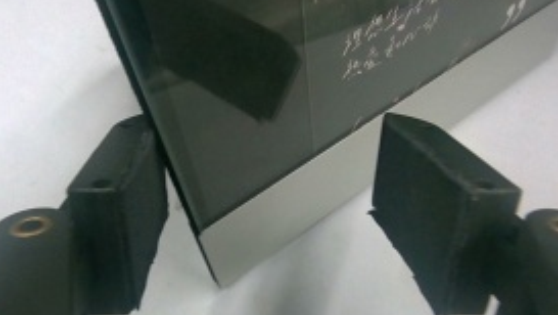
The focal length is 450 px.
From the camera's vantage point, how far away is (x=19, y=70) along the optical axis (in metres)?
0.17

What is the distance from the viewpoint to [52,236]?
6.7 centimetres

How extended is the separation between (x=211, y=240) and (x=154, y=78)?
4.5 cm

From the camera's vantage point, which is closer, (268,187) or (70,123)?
(268,187)

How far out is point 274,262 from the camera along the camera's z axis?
13.7 centimetres

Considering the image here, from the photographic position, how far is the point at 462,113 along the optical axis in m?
0.17

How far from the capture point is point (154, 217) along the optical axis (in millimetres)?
87

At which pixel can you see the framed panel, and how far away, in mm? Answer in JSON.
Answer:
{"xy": [342, 54], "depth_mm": 99}

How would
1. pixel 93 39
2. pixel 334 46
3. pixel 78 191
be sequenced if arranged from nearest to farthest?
pixel 78 191 < pixel 334 46 < pixel 93 39

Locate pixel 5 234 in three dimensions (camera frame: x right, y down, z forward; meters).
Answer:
(-0.044, 0.012, 0.068)

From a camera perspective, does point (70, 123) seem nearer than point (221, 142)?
No

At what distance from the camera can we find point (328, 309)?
13.0cm

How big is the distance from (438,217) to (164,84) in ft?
0.18

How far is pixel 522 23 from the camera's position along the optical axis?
0.16 meters

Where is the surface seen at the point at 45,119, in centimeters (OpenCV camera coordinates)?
(-8.8, -1.4, 16.1)

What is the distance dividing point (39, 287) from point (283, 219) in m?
0.07

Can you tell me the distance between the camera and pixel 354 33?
0.322 feet

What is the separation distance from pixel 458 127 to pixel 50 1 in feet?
0.60
